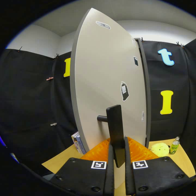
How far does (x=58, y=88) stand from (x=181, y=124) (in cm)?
157.9

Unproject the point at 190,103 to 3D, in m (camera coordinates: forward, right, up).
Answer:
(0.584, 0.992, -0.055)

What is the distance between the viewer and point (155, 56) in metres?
0.710

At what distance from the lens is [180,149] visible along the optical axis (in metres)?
0.376

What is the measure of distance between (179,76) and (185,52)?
1.425 feet

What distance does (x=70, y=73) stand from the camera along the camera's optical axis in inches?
4.60

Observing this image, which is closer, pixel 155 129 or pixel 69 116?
pixel 155 129

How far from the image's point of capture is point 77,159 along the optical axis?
0.226 feet

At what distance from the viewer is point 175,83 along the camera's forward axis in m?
0.661

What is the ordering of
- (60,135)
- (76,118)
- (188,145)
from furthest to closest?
(60,135)
(188,145)
(76,118)

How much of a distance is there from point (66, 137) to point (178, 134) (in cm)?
146.5

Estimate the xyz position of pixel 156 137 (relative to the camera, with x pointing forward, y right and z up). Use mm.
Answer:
(779, 657, -542)

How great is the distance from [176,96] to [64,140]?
152.8 centimetres

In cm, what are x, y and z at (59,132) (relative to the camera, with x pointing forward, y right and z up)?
(103.8, -54.5, -50.7)

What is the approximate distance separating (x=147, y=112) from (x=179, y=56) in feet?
3.165

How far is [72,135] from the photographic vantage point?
2.149 ft

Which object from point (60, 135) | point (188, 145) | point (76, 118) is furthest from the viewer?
point (60, 135)

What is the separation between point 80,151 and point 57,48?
1.561m

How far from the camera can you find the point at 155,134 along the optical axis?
78.4cm

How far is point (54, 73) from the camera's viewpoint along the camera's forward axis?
106.0 cm

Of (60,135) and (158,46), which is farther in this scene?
(60,135)

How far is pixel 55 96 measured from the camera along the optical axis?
104.6cm
